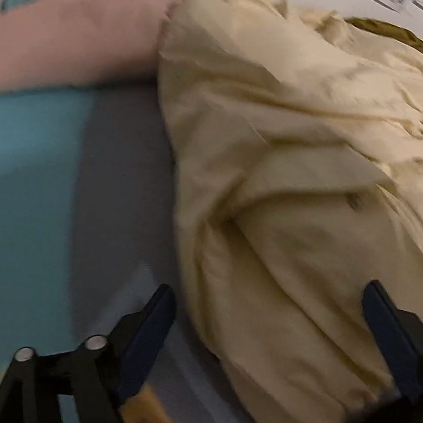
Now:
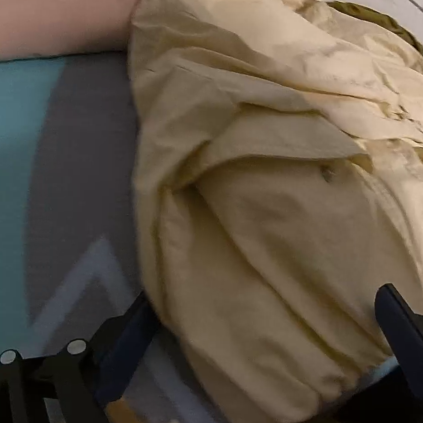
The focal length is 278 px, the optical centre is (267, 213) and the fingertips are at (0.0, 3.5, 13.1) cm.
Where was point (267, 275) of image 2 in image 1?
[299, 301]
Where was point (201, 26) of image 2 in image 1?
[227, 57]
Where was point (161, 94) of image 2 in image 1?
[195, 131]
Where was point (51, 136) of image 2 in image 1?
[90, 169]
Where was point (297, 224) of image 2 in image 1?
[327, 253]
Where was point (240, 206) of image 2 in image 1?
[275, 238]
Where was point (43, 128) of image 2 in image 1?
[81, 161]
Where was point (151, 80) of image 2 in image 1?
[183, 115]
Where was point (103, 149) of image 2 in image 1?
[142, 182]
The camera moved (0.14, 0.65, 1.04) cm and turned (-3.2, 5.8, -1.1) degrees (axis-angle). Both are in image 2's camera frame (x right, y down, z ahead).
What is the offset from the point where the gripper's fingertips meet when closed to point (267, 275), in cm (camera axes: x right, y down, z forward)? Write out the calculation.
Match in image 1: (299, 301)
Lens distortion: small
Without the rotation = (299, 301) rotated by (3.2, -5.8, 1.1) degrees = (269, 284)
Disparity in y = 284 - 275 = 9 px, too small to triangulate
Estimated depth ≈ 10.7 cm
Right of the camera = (x - centre x) · depth / focal length = (267 - 267) · 10.7 / 278 = 0.0 cm
Down from the camera = (y - centre y) · depth / focal length = (275 - 213) · 10.7 / 278 = 2.4 cm
Offset = (right, down, depth) - fingertips = (0.0, 2.4, 10.7) - (0.0, 3.5, 13.1) = (0.0, -1.1, -2.4) cm
Would the fingertips close on that exact spot? maybe
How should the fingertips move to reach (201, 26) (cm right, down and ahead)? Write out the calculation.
Match in image 1: (227, 57)
Lens distortion: too large to triangulate
Estimated depth ≈ 15.4 cm
Right of the camera ≈ -4.5 cm
Down from the camera ≈ -12.8 cm
Offset = (right, down, depth) - fingertips = (-4.5, -12.8, 15.4) - (0.0, 3.5, 13.1) = (-4.5, -16.3, 2.3) cm
Would the fingertips close on that exact spot? no
